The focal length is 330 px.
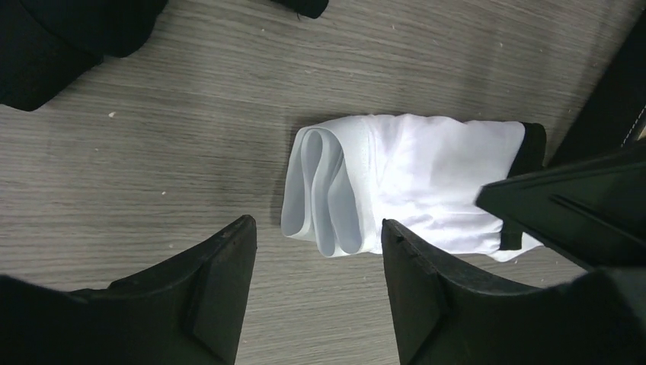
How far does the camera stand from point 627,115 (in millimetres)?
260

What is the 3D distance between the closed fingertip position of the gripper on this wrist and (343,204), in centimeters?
4.3

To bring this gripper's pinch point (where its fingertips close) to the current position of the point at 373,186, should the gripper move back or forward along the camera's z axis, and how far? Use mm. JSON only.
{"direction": "forward", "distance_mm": 44}

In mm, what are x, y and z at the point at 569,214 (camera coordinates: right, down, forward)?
(125, 15, 165)

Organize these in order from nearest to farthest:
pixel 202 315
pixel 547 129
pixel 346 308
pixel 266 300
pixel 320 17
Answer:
pixel 202 315 → pixel 320 17 → pixel 266 300 → pixel 346 308 → pixel 547 129

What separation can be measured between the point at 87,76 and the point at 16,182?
59 mm

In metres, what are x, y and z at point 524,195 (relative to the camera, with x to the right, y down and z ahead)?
(0.108, 0.006, 0.175)

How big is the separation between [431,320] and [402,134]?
14.3cm

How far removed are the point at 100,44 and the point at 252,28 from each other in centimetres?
7.5

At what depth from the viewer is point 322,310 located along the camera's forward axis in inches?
8.97

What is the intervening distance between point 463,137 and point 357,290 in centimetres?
13.1

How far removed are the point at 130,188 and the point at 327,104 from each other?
0.390 feet

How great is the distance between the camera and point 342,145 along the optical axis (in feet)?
0.59

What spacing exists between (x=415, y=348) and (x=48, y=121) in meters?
0.18

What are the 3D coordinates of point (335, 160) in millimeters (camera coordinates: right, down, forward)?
(7, -14, 187)

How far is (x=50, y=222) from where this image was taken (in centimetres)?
15.8

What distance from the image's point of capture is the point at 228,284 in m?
0.11

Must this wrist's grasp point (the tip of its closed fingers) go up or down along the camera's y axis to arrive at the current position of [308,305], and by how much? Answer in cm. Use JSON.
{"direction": "down", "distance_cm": 6.4}

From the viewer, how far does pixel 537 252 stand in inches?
12.16

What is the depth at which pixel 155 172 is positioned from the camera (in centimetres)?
17.2

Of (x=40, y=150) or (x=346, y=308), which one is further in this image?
(x=346, y=308)

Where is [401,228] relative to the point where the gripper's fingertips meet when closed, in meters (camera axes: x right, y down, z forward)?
(0.033, -0.001, -0.022)

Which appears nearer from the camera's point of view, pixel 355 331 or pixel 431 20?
pixel 431 20

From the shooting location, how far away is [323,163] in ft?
0.61

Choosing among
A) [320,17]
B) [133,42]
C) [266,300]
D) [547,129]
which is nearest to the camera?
[133,42]

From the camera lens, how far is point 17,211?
0.499 feet

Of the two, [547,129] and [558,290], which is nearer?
[558,290]
